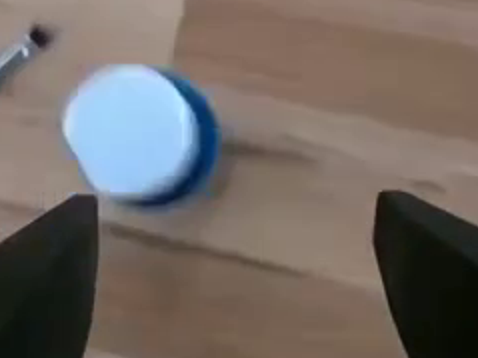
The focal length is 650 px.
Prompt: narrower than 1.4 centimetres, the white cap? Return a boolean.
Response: false

